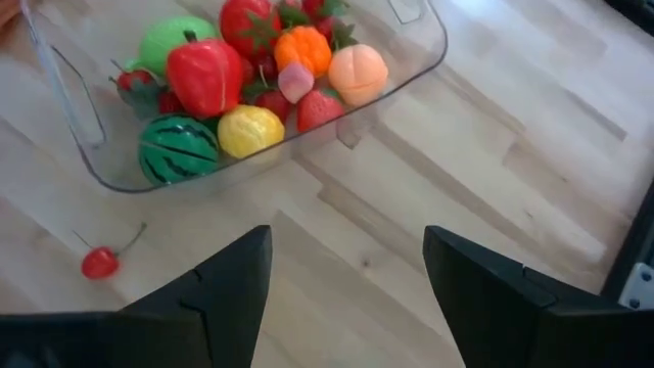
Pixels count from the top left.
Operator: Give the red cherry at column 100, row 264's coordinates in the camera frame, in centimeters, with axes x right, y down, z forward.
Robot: (-17.6, 6.3, 25.7)
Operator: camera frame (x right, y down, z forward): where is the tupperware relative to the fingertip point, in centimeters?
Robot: (-24.0, -16.4, 20.6)
